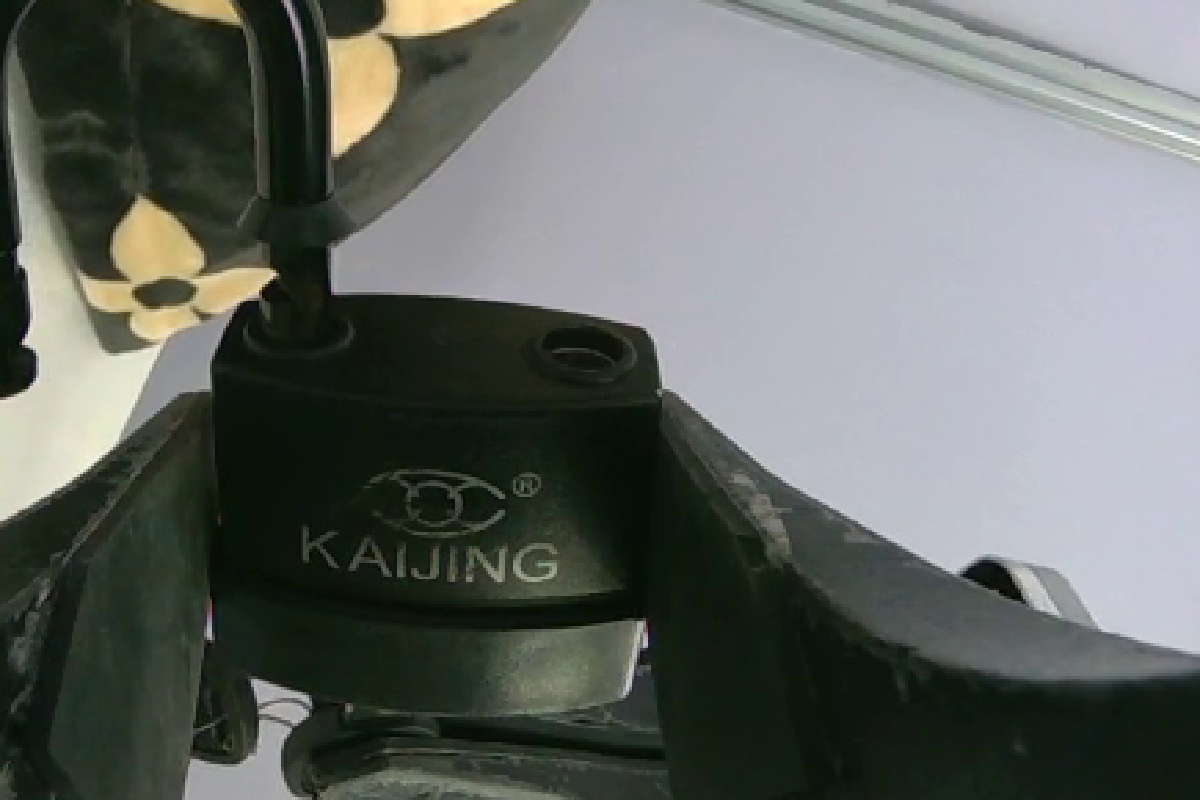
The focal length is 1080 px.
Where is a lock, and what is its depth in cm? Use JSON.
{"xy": [434, 478], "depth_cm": 12.3}
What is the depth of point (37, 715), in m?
0.077
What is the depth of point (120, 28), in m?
0.395
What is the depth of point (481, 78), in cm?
46.3
